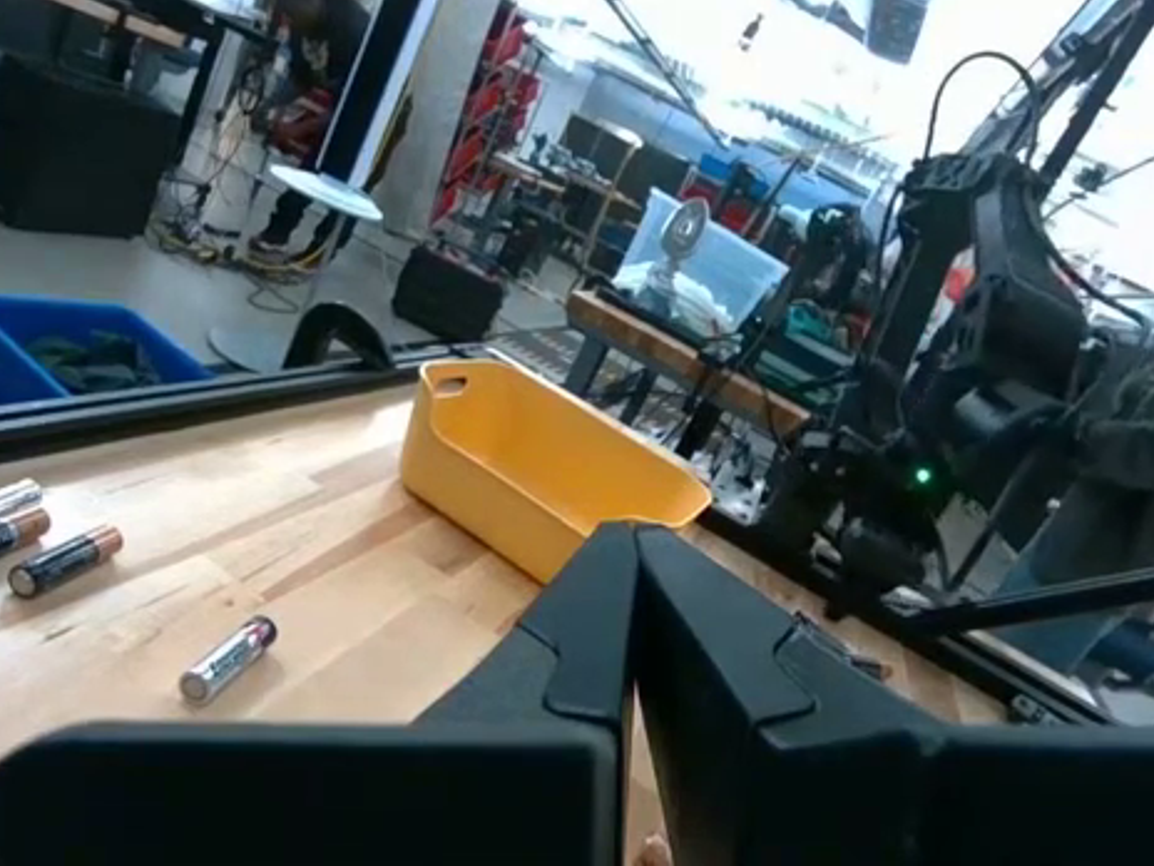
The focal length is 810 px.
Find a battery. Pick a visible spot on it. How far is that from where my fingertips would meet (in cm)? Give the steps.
Where the fingertips would meet: pixel (642, 565), depth ≈ 11.0 cm
Battery: pixel (222, 665), depth ≈ 31.6 cm
Forward = object depth - fingertip depth = 31.6 - 11.0 = 20.6 cm
Right of the fingertips ≈ -14.6 cm
Down from the fingertips ≈ 7.6 cm
Distance = √(forward² + right² + down²) = √(20.6² + (-14.6)² + 7.6²) = 26.4 cm
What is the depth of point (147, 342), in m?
2.131
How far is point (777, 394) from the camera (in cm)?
179.9
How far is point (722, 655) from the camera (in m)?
0.069
